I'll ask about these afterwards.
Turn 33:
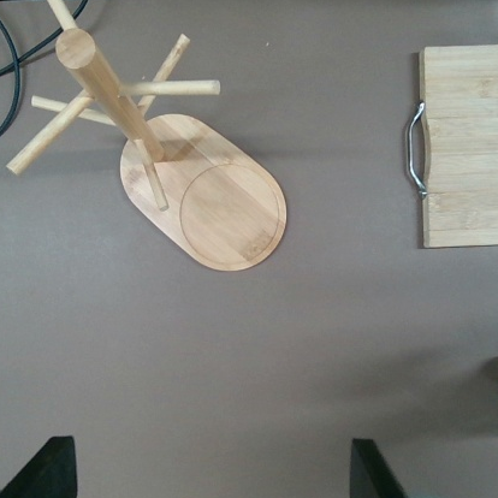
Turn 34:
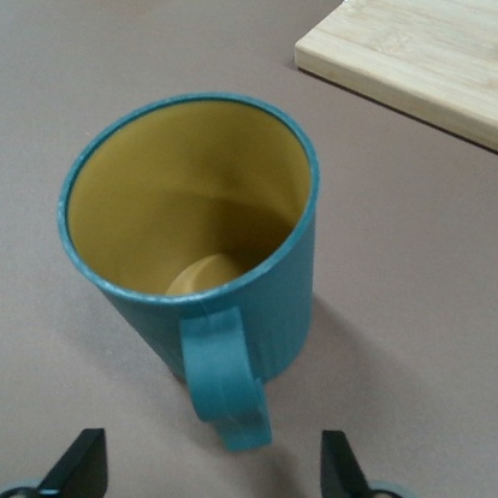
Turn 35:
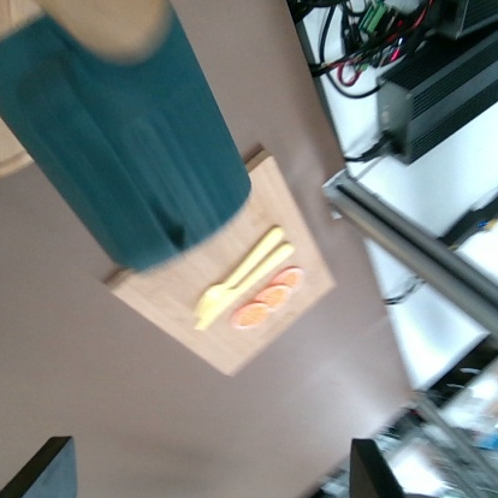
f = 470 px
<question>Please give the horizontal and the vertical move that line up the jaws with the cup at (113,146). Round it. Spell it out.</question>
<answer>One inch to the left and four inches up.</answer>
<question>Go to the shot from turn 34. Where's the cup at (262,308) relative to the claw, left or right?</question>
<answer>Right.</answer>
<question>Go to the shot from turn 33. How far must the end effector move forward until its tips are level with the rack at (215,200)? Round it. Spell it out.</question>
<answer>Sixteen inches.</answer>
